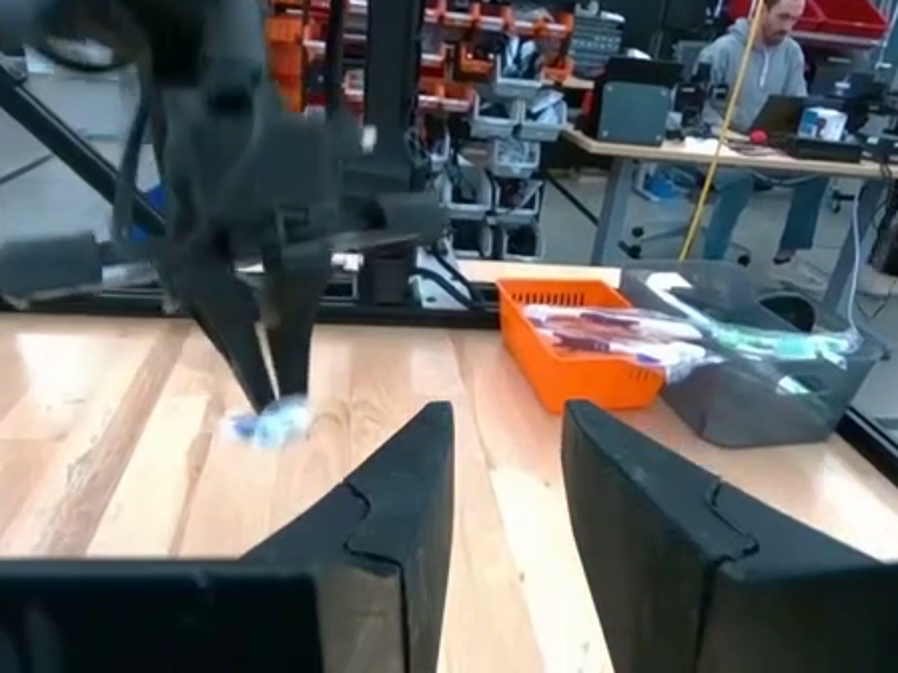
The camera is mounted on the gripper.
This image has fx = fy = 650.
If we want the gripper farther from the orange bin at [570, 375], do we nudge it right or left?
left
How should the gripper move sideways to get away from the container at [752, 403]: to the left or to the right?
left
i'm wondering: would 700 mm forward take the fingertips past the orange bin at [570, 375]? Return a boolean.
true
